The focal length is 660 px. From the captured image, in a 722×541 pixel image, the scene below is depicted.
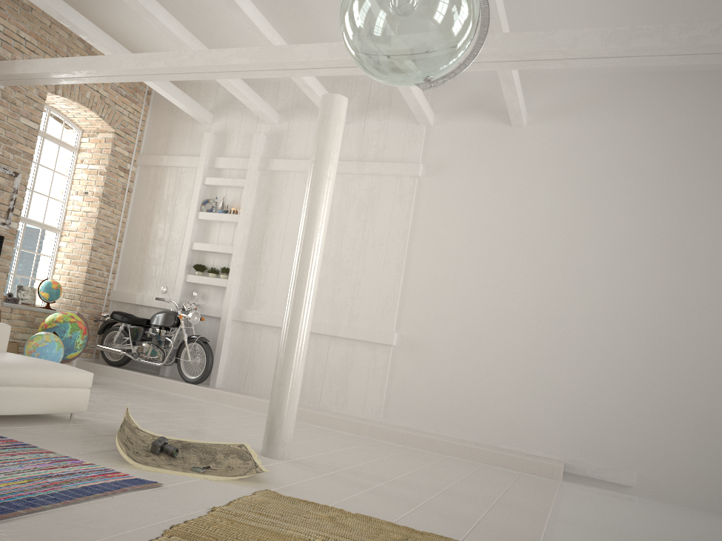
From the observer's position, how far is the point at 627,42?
5200mm

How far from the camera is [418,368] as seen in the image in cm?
848

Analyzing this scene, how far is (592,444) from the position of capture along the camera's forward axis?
7.76m

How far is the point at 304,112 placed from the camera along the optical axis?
31.5ft

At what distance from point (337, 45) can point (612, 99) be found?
13.0 ft

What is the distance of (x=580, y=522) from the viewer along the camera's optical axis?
17.4ft

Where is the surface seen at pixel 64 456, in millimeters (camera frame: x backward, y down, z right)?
(-3890, 1159, -1832)

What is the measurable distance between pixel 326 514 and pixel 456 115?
633 centimetres

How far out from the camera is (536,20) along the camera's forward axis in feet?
24.3

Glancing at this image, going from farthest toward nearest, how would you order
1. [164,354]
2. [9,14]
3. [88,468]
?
[164,354] > [9,14] > [88,468]

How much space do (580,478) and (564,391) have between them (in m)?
0.95

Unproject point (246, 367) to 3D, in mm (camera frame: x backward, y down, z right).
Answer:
(-9166, 1367, -1610)

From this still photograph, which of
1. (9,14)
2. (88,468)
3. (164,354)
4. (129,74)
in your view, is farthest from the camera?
(164,354)

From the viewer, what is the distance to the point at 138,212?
10.2 metres

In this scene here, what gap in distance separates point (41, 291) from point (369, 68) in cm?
814

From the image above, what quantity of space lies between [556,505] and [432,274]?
135 inches

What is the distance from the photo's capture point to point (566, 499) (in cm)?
634

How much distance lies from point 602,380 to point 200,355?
5022 millimetres

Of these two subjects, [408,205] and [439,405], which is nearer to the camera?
[439,405]

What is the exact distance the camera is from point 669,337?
7.74 m

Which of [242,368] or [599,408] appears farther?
[242,368]

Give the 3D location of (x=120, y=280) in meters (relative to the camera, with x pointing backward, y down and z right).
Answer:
(-10.09, 0.15, -3.81)

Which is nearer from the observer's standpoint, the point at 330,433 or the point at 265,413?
the point at 330,433
